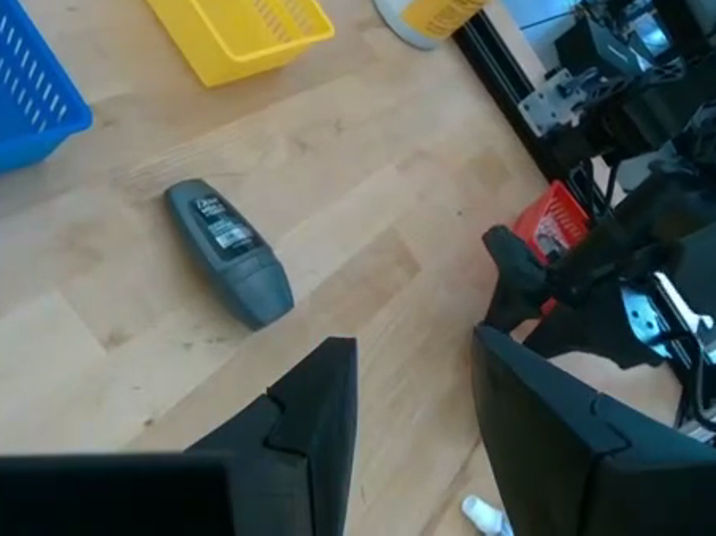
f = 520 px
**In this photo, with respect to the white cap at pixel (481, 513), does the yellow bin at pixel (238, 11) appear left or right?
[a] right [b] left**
[b] left

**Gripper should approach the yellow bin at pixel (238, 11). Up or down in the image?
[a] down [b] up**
[b] up

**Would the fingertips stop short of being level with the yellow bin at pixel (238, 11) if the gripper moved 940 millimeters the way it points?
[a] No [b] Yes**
[a] No

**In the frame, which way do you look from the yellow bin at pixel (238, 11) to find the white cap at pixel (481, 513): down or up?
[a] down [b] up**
[a] down

